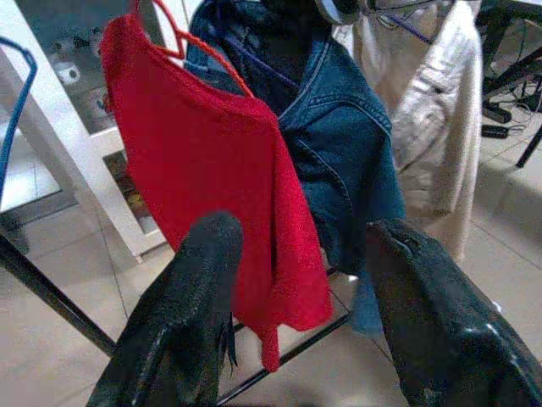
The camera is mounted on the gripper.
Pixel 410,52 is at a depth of 46.8 cm.
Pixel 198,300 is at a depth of 6.3 cm.
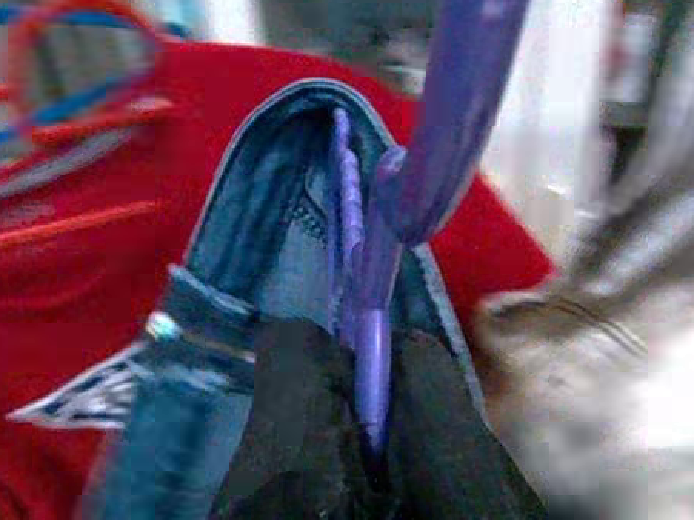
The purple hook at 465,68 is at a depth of 5.6 cm.
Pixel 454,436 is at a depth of 6.8 cm.
